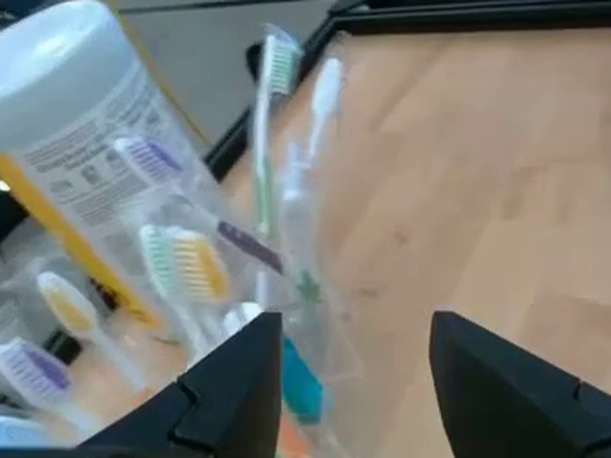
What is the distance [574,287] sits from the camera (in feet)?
1.058

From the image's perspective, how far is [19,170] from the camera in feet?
0.941

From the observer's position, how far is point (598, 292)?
31.6cm

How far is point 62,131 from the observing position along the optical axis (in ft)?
0.906

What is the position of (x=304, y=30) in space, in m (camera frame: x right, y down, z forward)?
(-0.005, -0.940, 2.630)

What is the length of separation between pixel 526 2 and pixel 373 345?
36.8 centimetres

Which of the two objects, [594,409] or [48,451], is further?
[594,409]

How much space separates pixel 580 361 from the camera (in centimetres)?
29.3

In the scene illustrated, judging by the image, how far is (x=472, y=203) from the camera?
1.297 feet

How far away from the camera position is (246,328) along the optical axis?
9.7cm

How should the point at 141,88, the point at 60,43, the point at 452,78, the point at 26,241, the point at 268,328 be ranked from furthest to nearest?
the point at 26,241 → the point at 452,78 → the point at 141,88 → the point at 60,43 → the point at 268,328

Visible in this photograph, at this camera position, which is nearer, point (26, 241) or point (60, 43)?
point (60, 43)

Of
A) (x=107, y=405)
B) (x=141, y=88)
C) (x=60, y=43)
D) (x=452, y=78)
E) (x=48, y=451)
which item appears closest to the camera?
(x=48, y=451)

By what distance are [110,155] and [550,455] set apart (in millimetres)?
273

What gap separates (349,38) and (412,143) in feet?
0.706

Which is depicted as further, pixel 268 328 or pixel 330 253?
pixel 330 253

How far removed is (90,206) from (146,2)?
3.798 m

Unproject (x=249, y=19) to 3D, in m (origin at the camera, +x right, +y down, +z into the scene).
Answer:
(-0.295, -1.103, 2.934)

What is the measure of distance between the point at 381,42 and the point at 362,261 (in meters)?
0.300

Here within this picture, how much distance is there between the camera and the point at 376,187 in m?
0.441

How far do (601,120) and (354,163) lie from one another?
0.616ft

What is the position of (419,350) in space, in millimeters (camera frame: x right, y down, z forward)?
(68, 73, 331)

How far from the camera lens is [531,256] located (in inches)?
13.68
